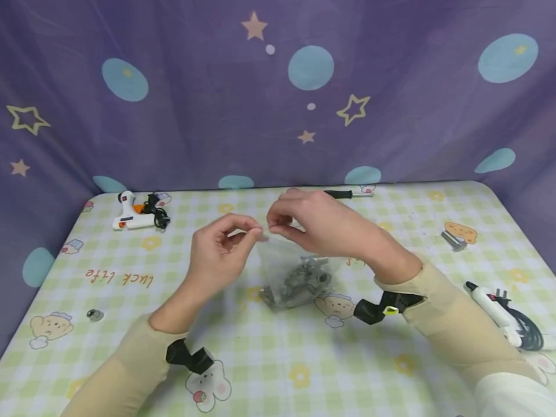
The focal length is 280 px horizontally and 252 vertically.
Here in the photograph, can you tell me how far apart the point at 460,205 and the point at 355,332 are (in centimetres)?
42.5

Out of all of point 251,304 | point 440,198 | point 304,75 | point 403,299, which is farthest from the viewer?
point 440,198

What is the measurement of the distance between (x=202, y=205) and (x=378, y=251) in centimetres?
46.6

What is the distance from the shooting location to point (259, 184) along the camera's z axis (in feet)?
2.20

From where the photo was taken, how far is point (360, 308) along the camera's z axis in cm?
34.8

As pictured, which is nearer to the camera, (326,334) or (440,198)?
(326,334)

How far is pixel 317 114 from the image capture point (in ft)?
1.68

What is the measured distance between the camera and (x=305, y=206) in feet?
1.01

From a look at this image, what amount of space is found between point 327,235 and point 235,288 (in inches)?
11.34

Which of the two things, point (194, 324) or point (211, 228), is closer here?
point (211, 228)

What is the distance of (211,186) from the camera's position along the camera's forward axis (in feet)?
2.18

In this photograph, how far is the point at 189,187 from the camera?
66.8cm

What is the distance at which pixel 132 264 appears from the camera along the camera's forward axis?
56.3cm

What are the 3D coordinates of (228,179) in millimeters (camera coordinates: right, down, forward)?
(-115, -75, 647)

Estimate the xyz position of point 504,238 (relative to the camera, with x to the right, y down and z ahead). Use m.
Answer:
(0.485, 0.072, 0.593)

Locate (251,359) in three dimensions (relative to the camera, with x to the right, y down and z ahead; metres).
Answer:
(-0.043, 0.273, 0.448)

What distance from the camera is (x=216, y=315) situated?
0.49 m

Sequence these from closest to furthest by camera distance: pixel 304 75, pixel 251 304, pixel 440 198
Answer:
pixel 304 75
pixel 251 304
pixel 440 198

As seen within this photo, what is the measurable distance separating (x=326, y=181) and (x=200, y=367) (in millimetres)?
485

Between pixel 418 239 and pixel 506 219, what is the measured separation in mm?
222

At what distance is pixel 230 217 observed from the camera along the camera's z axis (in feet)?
1.19

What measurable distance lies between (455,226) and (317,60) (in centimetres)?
48.5

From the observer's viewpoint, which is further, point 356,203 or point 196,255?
point 356,203
